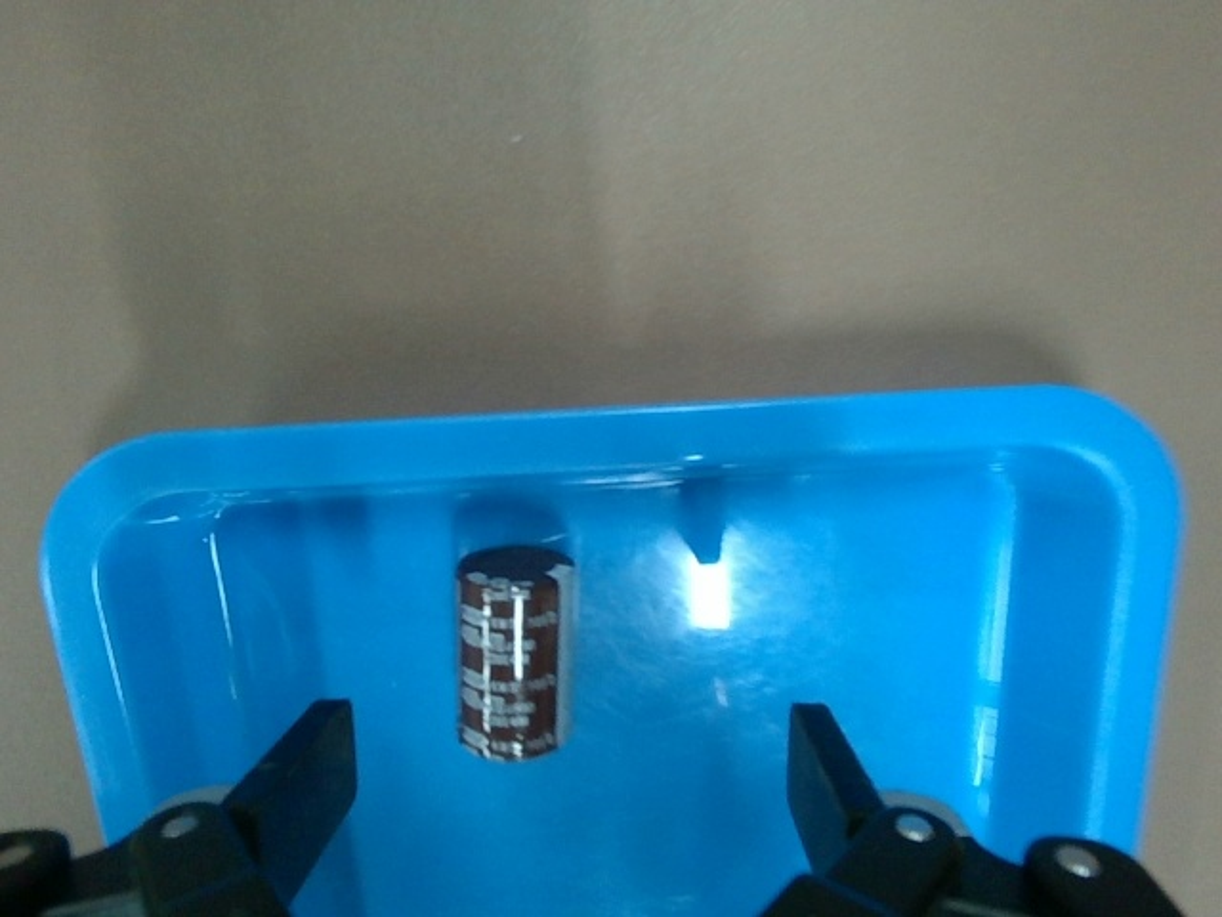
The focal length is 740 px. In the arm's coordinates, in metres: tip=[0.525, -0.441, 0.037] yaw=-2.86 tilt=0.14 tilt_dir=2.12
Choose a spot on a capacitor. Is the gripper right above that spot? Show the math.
Capacitor: pixel (514, 654)
Where the gripper would land: (572, 699)
Offset right in the picture ≈ -0.013 m
Offset up in the picture ≈ 0.016 m
Picture right, in the arm's axes = (cos(yaw), sin(yaw)) = (cos(-2.86), sin(-2.86)) = (-0.961, -0.278)
Picture up, in the arm's axes = (-sin(yaw), cos(yaw)) = (0.278, -0.961)
Move = offset right × picture right + offset up × picture up = -0.013 × (-0.961, -0.278) + 0.016 × (0.278, -0.961) = (0.017, -0.012) m
Goal = tip + move = (0.525, -0.441) + (0.017, -0.012) = (0.542, -0.453) m
Length of the move = √(0.017² + (-0.012)²) = 0.021 m
Lined up (within 0.02 m)? 0.021 ≥ 0.02, so no
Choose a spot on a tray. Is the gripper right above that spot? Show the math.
Tray: pixel (613, 425)
Where the gripper would land: (572, 699)
Offset right in the picture ≈ 0.012 m
Offset up in the picture ≈ 0.070 m
Picture right, in the arm's axes = (cos(yaw), sin(yaw)) = (cos(-2.86), sin(-2.86)) = (-0.961, -0.278)
Picture up, in the arm's axes = (-sin(yaw), cos(yaw)) = (0.278, -0.961)
Move = offset right × picture right + offset up × picture up = 0.012 × (-0.961, -0.278) + 0.070 × (0.278, -0.961) = (0.008, -0.071) m
Goal = tip + move = (0.525, -0.441) + (0.008, -0.071) = (0.533, -0.512) m
Length of the move = √(0.008² + (-0.071)²) = 0.071 m
Lined up (within 0.02 m)? 0.071 ≥ 0.02, so no
